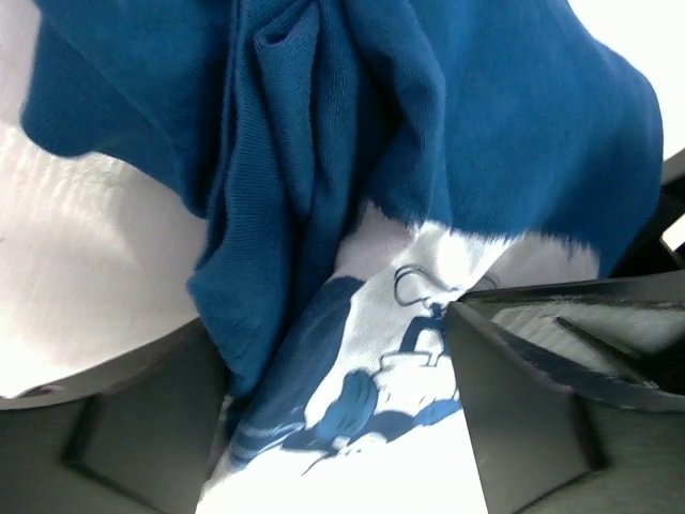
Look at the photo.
checking depth order, point (628, 407) or point (148, 213) nearer the camera?
Options: point (628, 407) | point (148, 213)
point (628, 407)
Along the camera's optical axis, how much farther is point (174, 301) than point (548, 441)?
Options: 35 mm | 63 mm
63 mm
I want to know how far point (585, 353) is from the camera.
Options: 236 mm | 150 mm
150 mm
distance from camera to point (106, 80)?
Options: 138 mm | 308 mm | 206 mm | 93 mm
93 mm
